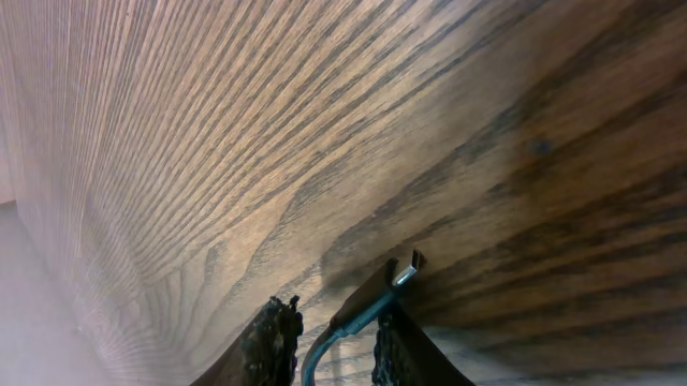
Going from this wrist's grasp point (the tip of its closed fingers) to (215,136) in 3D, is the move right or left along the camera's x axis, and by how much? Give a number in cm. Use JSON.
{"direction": "left", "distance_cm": 4.6}

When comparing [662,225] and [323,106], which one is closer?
[662,225]

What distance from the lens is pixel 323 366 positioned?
0.137 meters

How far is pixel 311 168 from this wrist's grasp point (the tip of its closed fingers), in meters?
0.043

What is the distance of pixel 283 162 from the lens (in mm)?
110

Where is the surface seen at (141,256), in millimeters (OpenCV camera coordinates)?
(-136, 45, 237)

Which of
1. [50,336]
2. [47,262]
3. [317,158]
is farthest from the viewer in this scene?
[50,336]

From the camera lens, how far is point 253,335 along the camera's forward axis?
0.231 feet

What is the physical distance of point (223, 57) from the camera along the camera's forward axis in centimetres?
11.1

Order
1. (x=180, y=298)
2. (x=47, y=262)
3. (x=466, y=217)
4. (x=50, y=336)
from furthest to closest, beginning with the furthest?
(x=50, y=336), (x=47, y=262), (x=180, y=298), (x=466, y=217)

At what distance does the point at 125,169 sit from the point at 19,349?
0.649 metres

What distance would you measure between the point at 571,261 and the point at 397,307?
39mm

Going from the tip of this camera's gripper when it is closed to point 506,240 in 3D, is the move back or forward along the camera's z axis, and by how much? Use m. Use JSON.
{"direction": "back", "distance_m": 0.021}

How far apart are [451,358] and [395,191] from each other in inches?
1.93

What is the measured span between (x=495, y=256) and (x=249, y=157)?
0.272 ft

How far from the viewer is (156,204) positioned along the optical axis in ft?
0.617

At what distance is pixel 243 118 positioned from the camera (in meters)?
0.115

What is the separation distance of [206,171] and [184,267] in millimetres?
79

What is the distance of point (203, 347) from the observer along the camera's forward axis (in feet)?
0.724

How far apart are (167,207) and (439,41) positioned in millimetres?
159

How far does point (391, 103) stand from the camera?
80 mm

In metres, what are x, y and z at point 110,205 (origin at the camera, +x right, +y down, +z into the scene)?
(-0.162, 0.010, 0.243)

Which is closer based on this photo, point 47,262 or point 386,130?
point 386,130

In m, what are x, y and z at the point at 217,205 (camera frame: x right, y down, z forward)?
(-0.052, 0.006, 0.146)

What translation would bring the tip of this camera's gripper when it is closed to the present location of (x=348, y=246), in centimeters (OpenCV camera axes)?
(0.3, -1.8, 1.0)

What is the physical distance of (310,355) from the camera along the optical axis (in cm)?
11.6

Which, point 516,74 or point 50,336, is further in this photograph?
point 50,336
